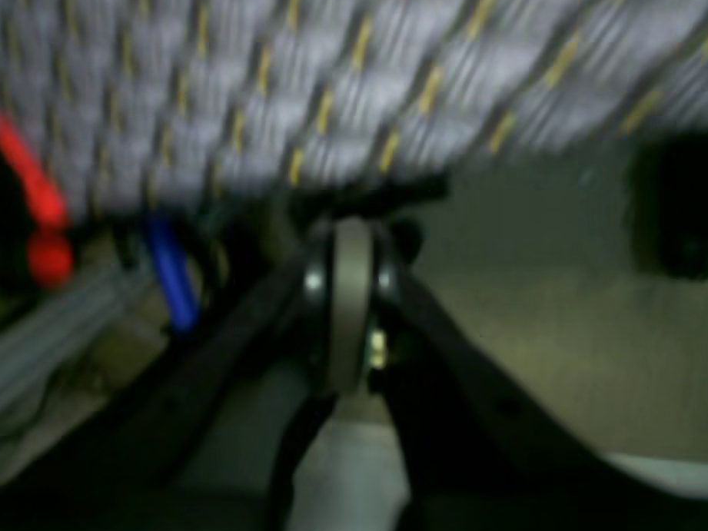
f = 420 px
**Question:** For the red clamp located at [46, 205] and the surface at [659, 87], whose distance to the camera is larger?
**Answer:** the red clamp located at [46, 205]

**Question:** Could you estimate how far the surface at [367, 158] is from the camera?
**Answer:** 15.5cm

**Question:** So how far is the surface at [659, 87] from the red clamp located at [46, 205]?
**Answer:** 26.5cm

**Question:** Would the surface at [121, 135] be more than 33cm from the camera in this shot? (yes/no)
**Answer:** no

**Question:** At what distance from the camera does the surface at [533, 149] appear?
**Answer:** 13.8cm

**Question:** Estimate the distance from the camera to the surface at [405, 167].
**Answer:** 15.3cm

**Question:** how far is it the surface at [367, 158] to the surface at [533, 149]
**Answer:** 5.6cm

